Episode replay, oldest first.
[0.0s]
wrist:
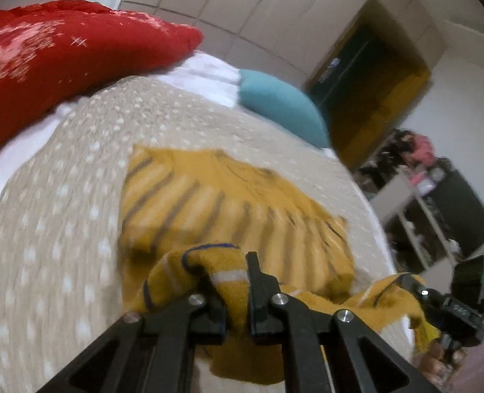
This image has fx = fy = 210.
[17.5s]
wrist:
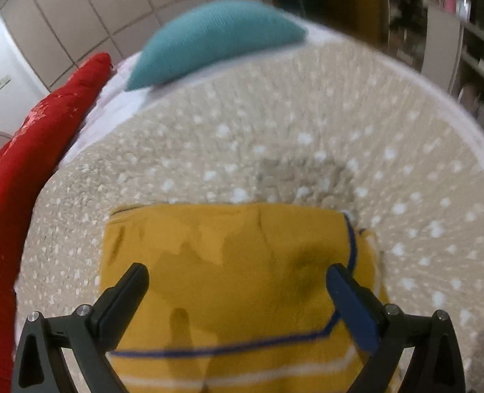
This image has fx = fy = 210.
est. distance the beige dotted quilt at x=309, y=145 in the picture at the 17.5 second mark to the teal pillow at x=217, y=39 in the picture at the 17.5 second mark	34 centimetres
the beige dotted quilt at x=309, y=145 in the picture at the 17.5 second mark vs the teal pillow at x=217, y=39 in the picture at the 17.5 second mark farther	the teal pillow
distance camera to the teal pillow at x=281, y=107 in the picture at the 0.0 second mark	72 centimetres
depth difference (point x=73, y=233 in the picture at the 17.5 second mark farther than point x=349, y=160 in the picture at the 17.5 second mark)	6 centimetres
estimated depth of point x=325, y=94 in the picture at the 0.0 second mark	279 centimetres
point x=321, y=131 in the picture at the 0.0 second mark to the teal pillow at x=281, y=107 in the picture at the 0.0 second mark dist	20 centimetres
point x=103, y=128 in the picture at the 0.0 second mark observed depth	29 centimetres
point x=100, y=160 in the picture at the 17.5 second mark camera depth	30 centimetres
